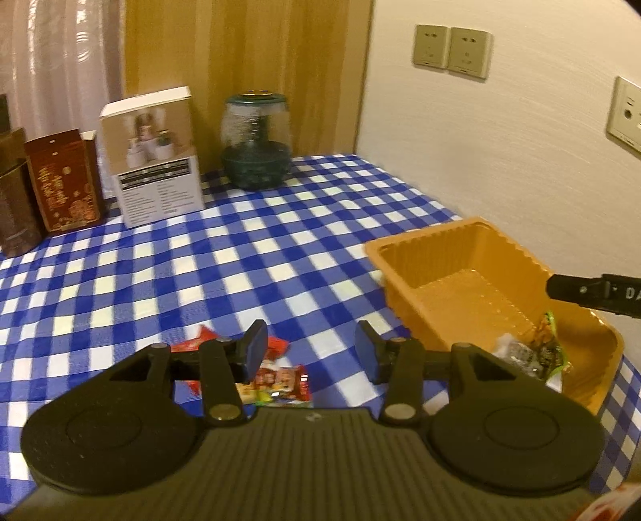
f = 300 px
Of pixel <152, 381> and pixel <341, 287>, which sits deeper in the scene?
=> pixel <341, 287>
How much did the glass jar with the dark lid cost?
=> Can't tell from the photo
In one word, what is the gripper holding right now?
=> Nothing
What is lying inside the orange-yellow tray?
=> Shiny green and silver wrapping
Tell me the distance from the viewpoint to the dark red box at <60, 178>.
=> 32.3 centimetres
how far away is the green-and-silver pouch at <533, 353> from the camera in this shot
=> 22.8 centimetres
